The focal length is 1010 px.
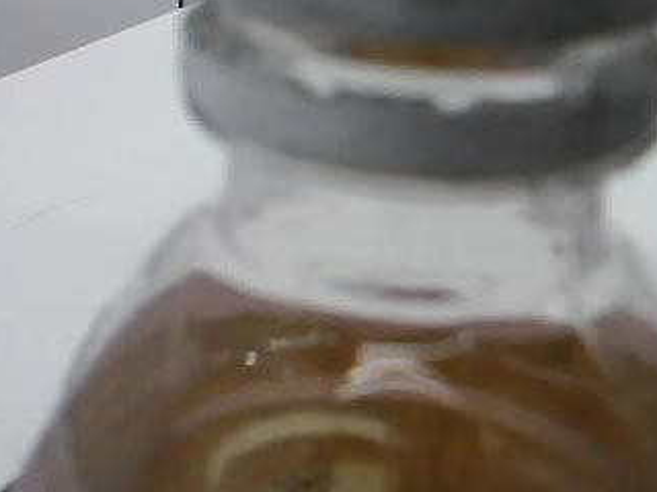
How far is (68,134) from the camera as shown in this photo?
1.751 feet

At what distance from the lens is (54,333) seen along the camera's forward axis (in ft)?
1.24

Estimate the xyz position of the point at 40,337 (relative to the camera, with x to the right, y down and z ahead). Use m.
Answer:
(-0.106, 0.033, 0.377)

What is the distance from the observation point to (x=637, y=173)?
1.619 feet

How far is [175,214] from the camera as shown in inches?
18.07

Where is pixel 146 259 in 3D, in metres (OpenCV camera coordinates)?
(-0.075, 0.005, 0.419)

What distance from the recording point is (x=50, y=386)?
0.35 metres

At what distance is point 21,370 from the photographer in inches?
14.16

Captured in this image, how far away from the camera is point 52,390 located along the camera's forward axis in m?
0.35

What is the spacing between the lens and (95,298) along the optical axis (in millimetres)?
398

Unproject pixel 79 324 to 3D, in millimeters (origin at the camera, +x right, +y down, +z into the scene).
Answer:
(-93, 29, 383)

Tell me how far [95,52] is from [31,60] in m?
0.10

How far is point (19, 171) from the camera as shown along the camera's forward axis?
49.5cm
